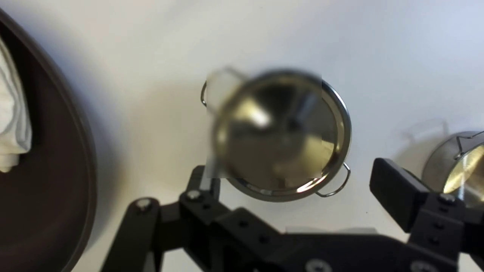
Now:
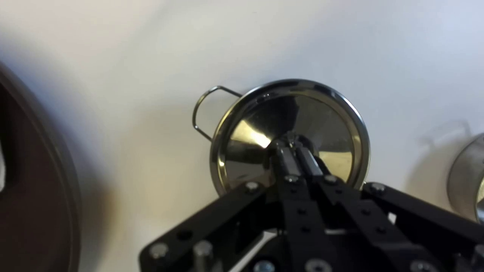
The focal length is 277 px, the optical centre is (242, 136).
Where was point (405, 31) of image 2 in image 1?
[398, 34]
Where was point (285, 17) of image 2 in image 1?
[288, 13]
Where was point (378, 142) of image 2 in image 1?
[364, 134]
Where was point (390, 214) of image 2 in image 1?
on the gripper
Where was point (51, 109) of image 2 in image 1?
[74, 83]
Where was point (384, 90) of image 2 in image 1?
[373, 86]
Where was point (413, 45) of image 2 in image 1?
[404, 48]
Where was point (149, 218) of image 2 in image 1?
[155, 185]
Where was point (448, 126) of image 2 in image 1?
[428, 124]
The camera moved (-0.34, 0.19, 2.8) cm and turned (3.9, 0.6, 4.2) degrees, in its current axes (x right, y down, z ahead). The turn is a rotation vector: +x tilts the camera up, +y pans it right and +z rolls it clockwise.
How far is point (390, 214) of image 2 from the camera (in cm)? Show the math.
Match in image 1: it moves with the camera, so can't triangulate
Depth ≈ 11.4 cm
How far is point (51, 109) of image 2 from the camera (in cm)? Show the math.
Match in image 1: (74, 83)
Lens distortion: small
Without the rotation = (74, 83) rotated by (-3.9, -0.6, -4.2) degrees = (69, 114)
Disparity in x = 69 - 51 = 18 px
Pixels from centre = 69 - 242 = -173 px
Depth = (focal length * move right - pixels from centre * move ahead) / disparity = (277 * (-0.34) - (-173) * 2.8) / 18 = (-94.18 - (-484.4)) / 18 = 390.22 / 18 = 21.7 cm
